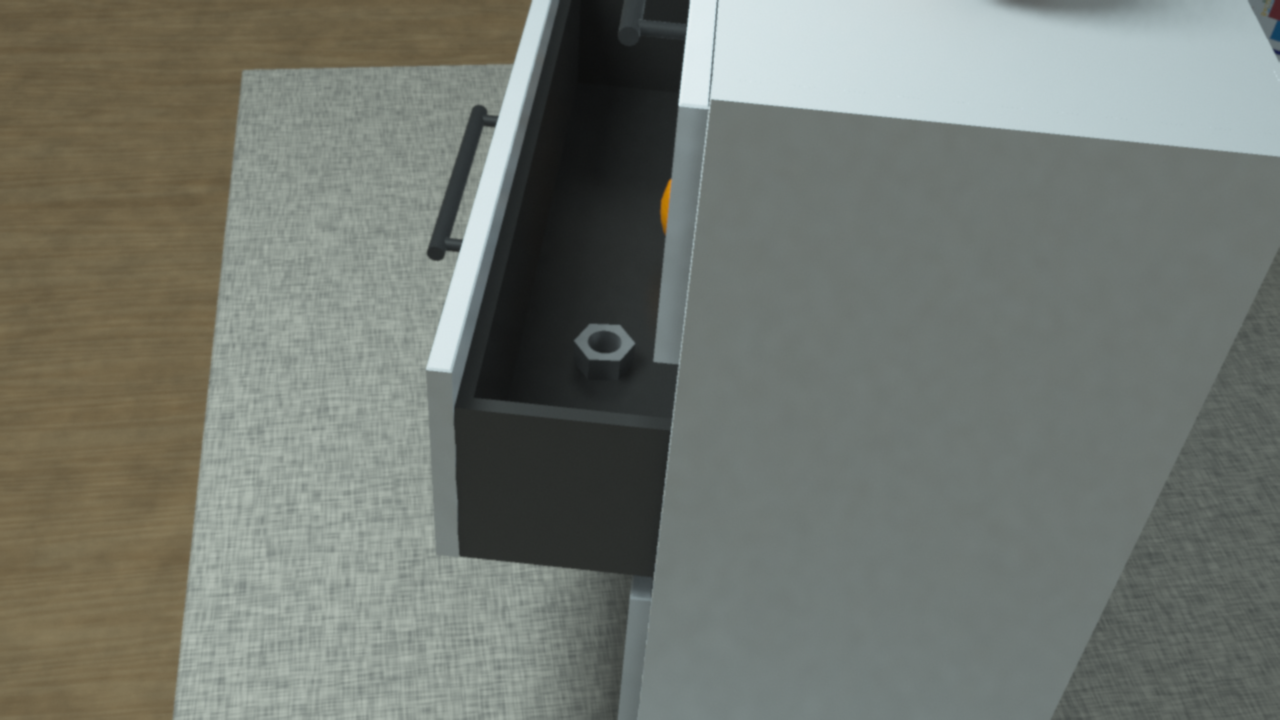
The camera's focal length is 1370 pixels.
Which is the more faraway one, the nut located at 601,361 or the surface at 1028,598? the nut located at 601,361
What depth does the camera see the surface at 451,144 at in centimeters? 130.6cm
So how far away from us is the surface at 300,305 in this picture in centimeters? 112.2cm
Tell me if the surface at 845,617 is farther away than the surface at 1122,669. no
The surface at 590,218 and the surface at 529,548: which one is nearer to the camera? the surface at 529,548
